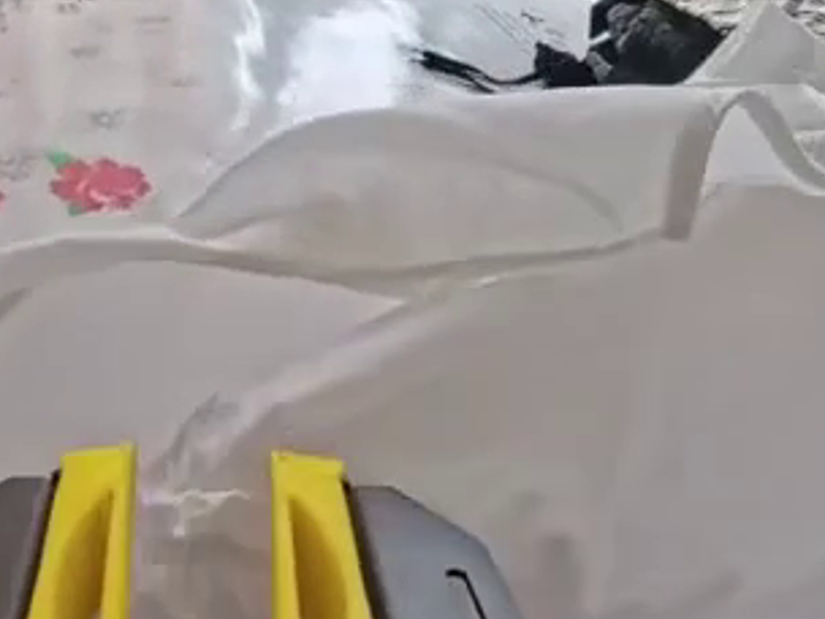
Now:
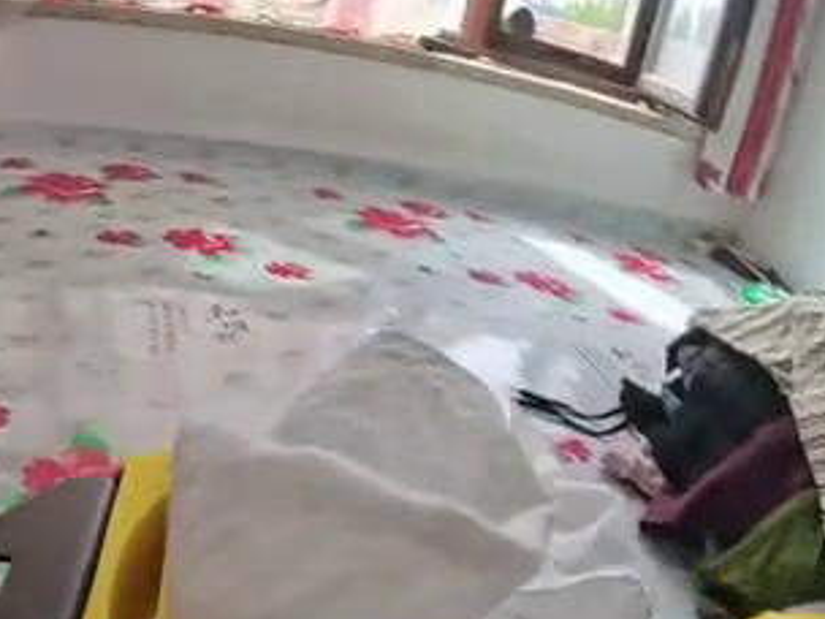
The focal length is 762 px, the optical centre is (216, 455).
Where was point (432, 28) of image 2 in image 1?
out of view
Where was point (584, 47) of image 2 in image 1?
out of view
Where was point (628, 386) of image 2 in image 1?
[544, 51]
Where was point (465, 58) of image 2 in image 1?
out of view
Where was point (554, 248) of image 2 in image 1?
out of view
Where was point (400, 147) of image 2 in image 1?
out of view
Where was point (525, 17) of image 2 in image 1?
out of view
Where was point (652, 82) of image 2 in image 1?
out of view
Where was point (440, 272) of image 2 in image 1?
out of view
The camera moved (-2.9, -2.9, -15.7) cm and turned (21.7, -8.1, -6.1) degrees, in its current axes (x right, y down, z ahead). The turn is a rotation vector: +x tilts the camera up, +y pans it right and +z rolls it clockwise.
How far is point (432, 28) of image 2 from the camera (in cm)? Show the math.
Same point in image 1: out of view, so can't triangulate
Estimated depth ≈ 213.9 cm
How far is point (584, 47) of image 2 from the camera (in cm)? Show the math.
Same point in image 1: out of view, so can't triangulate
Estimated depth ≈ 231.3 cm
